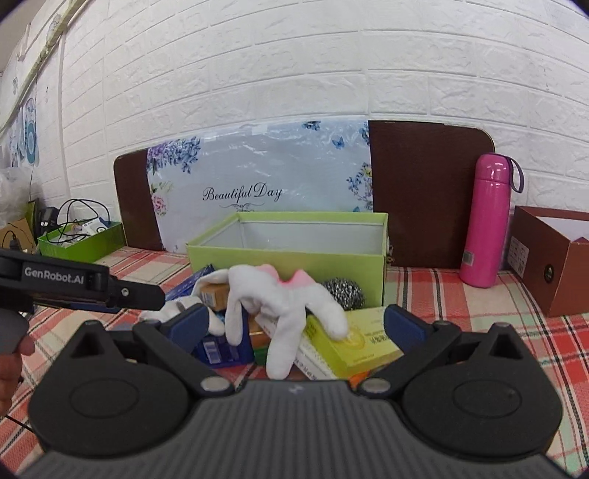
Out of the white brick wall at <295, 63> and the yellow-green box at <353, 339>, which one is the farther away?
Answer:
white brick wall
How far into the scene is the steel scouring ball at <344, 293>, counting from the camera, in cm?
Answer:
27.7
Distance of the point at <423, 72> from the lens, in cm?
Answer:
35.1
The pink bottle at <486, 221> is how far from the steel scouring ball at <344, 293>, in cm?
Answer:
24.2
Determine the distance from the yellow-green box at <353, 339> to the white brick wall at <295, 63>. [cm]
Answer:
44.0
